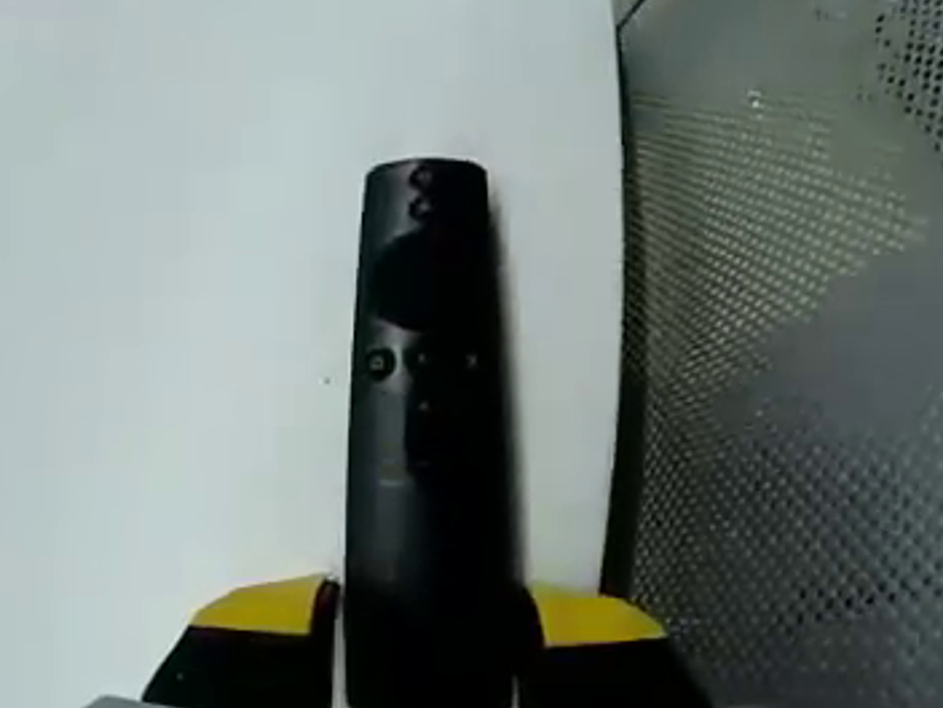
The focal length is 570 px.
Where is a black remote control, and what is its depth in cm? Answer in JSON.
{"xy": [427, 417], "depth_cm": 12.1}
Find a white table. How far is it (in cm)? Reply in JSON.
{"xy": [81, 282], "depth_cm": 16.5}
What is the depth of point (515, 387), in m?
0.149
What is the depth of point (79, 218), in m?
0.179
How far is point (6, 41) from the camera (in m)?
0.253
